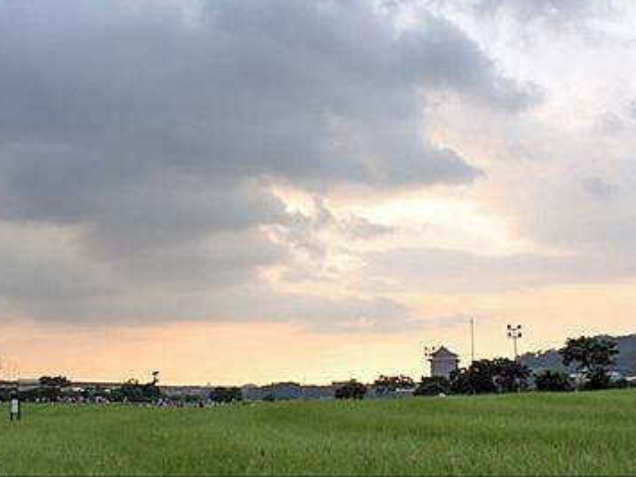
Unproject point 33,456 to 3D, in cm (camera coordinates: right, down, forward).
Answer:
(-881, 675, 3302)

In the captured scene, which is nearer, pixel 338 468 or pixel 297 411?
pixel 338 468

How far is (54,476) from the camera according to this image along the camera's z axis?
2535 centimetres

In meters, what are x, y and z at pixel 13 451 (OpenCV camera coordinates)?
(-10.19, 7.12, 35.70)

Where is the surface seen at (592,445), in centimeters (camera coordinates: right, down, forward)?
(834, 632, 3355)

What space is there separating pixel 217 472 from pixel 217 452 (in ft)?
23.9

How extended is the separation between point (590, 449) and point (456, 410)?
34.0m

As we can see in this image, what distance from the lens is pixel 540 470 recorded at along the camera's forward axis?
967 inches

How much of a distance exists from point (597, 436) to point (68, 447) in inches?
716

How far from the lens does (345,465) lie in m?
27.4

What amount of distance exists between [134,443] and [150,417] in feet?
104

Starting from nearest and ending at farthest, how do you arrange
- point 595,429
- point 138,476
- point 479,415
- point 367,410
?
point 138,476 < point 595,429 < point 479,415 < point 367,410

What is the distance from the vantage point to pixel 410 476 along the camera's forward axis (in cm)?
2360

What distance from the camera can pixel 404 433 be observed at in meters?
43.4

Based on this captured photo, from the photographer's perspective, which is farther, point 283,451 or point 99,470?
point 283,451

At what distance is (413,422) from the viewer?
2000 inches

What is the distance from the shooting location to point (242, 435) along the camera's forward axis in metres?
43.4

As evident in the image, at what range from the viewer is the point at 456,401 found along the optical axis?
3134 inches

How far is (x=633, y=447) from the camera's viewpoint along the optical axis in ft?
106

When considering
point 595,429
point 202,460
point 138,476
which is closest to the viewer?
point 138,476

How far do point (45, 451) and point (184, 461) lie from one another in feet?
26.1

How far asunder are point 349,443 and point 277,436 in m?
6.21
